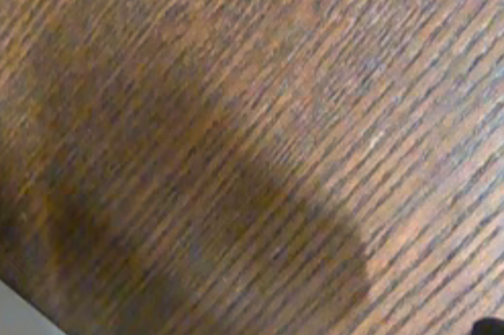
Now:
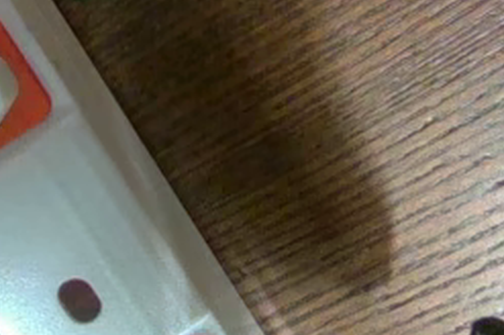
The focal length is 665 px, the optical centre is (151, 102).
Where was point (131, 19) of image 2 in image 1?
[4, 218]
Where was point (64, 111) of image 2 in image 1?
out of view
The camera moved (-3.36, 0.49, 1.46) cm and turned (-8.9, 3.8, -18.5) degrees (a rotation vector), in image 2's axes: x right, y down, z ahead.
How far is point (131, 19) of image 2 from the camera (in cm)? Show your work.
Same point in image 1: (4, 218)
Lens distortion: small
Corrected for the turn = (4, 218) rotated by (8.9, -3.8, 18.5) degrees = (-54, 56)
Parallax in x = -54 - 131 = -185 px
Pixels from centre = -54 - 151 = -205 px
Depth = (focal length × move right - pixels from centre × move ahead) / parallax = (665 × (-3.36) - (-205) × 1.46) / (-185) = (-2234.4 - (-299.3)) / (-185) = -1935.1 / (-185) = 10.5 cm
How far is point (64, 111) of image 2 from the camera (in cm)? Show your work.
Same point in image 1: out of view, so can't triangulate
Depth ≈ 8.9 cm
